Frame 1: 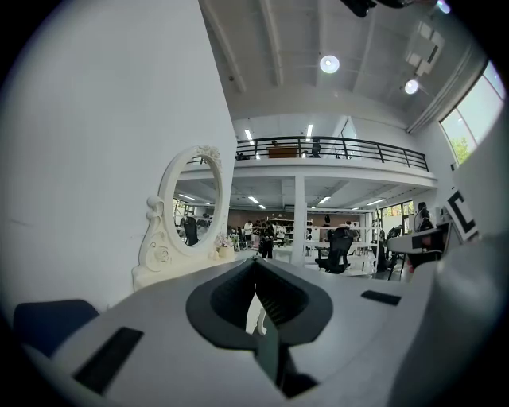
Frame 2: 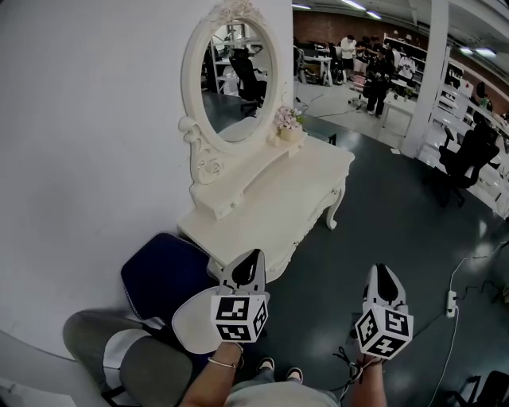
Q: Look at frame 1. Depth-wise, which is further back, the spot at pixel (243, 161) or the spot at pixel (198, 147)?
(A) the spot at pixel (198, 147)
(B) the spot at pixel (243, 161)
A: B
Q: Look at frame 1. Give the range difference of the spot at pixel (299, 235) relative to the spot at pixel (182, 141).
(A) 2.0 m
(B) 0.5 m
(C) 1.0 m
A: A
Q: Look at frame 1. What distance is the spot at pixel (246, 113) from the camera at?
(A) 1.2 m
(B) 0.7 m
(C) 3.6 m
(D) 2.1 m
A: C
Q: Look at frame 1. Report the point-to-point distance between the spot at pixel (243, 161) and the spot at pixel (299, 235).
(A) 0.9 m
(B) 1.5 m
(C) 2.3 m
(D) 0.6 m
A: C
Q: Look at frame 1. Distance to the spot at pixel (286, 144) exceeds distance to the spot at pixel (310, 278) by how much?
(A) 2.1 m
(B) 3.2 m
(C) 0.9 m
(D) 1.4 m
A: B
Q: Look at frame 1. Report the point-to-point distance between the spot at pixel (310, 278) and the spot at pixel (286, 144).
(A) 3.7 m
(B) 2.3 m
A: A
